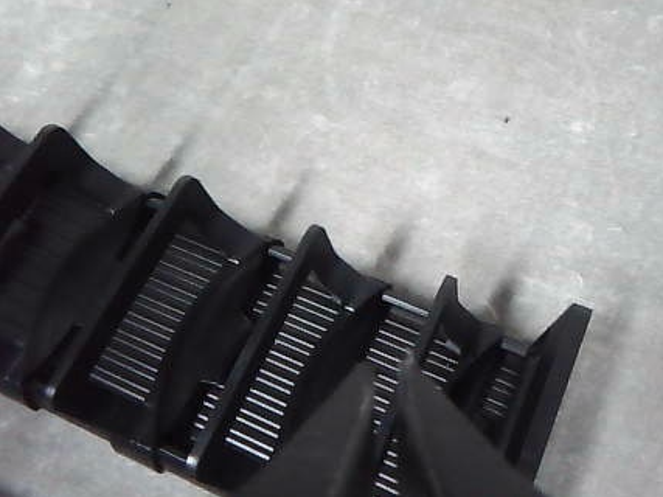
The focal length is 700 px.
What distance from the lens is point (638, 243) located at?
1.111 feet

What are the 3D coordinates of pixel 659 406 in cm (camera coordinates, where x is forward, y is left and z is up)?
(30.8, -14.7, -7.1)

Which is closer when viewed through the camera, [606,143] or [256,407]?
[256,407]

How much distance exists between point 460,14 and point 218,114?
15.5cm

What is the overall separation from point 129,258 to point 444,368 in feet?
0.47

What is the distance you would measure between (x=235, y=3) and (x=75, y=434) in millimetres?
262

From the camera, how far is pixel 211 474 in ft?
0.89

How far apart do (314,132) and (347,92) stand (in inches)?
1.25

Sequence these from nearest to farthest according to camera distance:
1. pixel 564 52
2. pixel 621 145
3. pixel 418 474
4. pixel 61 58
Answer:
pixel 418 474
pixel 621 145
pixel 564 52
pixel 61 58

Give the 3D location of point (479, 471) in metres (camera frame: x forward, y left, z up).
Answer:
(0.084, -0.018, -0.027)

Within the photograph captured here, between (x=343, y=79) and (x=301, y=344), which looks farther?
(x=343, y=79)

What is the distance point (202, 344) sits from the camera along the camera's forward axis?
33.0 centimetres

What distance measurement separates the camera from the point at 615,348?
1.053 ft

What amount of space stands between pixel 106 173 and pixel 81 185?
1.4 centimetres

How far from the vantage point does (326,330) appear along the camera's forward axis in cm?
31.7

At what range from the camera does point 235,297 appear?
33.7 centimetres

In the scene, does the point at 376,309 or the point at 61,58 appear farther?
the point at 61,58

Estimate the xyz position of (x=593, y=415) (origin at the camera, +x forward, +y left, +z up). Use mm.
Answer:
(311, -118, -75)

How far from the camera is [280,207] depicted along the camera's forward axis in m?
0.38

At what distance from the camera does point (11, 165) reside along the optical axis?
0.37 m

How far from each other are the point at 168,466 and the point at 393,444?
101mm

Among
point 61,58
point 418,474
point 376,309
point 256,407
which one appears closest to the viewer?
point 418,474

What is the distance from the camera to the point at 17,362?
0.33 m
